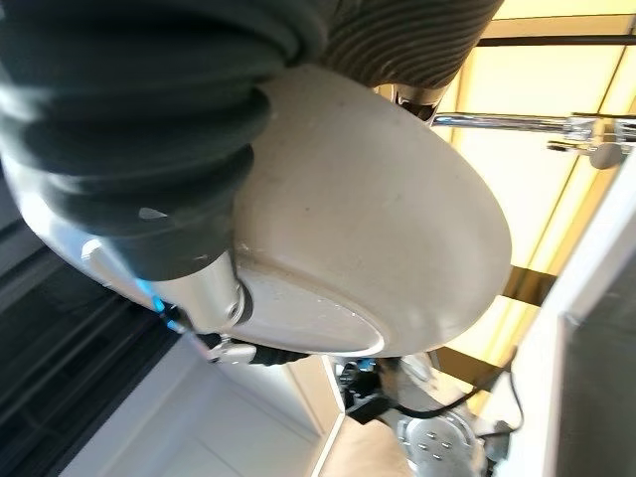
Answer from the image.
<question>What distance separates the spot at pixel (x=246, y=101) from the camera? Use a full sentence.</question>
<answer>From the viewpoint of this photo, the spot at pixel (x=246, y=101) is 2.9 inches away.</answer>
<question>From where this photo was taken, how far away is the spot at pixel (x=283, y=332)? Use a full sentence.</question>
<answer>Measured from the camera, the spot at pixel (x=283, y=332) is 9.2 inches away.</answer>
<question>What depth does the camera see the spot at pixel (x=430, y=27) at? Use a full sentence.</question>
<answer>The spot at pixel (x=430, y=27) appears at a camera distance of 3.8 inches.</answer>
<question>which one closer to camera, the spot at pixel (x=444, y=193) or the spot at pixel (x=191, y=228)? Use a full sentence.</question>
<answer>In the comparison between the spot at pixel (x=444, y=193) and the spot at pixel (x=191, y=228), the closer to the camera is the spot at pixel (x=191, y=228).</answer>
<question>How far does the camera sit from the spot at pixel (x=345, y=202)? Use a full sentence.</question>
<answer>The range from the camera to the spot at pixel (x=345, y=202) is 4.4 inches.</answer>
